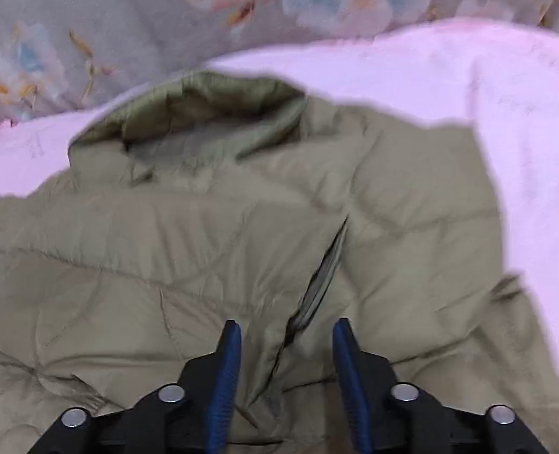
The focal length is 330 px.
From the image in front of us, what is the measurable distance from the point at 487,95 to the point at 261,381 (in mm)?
351

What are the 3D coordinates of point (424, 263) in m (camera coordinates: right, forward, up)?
(0.066, 0.141, -0.016)

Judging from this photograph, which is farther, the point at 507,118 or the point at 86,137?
the point at 86,137

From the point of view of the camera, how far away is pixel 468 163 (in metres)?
0.18

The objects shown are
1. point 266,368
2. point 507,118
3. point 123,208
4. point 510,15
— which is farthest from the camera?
point 510,15

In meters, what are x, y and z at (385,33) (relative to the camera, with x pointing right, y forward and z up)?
(0.162, 0.438, 0.306)

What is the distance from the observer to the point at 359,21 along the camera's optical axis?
16.87 inches

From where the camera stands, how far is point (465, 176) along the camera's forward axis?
0.17 m

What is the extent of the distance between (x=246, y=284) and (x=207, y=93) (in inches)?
7.99

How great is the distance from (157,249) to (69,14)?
512mm

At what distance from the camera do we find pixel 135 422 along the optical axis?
6.0 centimetres

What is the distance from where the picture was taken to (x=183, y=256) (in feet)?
0.55

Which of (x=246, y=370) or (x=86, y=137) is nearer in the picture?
(x=246, y=370)

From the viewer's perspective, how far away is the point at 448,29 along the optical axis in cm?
39.1

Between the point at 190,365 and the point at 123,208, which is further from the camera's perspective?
the point at 123,208

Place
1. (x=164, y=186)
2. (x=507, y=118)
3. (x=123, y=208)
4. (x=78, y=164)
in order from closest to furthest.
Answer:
(x=123, y=208) < (x=164, y=186) < (x=507, y=118) < (x=78, y=164)

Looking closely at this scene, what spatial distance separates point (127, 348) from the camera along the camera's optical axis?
132 mm

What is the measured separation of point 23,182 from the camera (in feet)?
1.29

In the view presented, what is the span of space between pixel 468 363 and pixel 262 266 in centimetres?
10.1

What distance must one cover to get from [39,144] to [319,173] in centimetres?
52.5

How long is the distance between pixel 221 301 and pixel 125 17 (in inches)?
19.83

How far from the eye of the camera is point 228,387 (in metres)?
0.08

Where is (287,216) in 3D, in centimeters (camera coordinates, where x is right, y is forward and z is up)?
(0.4, 17.4, 0.5)
